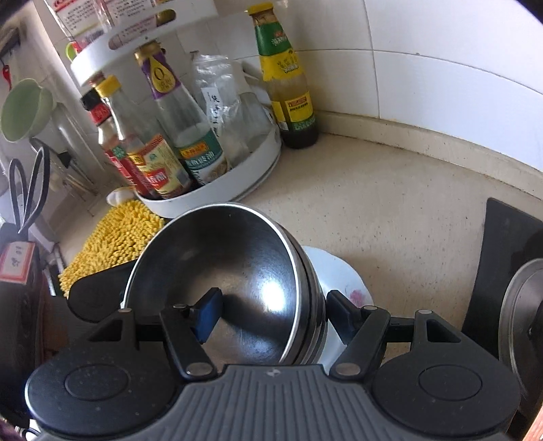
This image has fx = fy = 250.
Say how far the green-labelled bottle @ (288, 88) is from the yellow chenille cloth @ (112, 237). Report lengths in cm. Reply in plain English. Approximately 41.7 centimeters.
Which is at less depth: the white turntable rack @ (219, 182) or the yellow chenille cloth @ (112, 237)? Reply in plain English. It looks like the white turntable rack is nearer.
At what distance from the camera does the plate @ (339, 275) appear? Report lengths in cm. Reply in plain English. It's about 24.7 centimeters away.
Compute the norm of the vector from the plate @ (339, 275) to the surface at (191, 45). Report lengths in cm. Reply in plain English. Straight line: 58.5 centimeters.
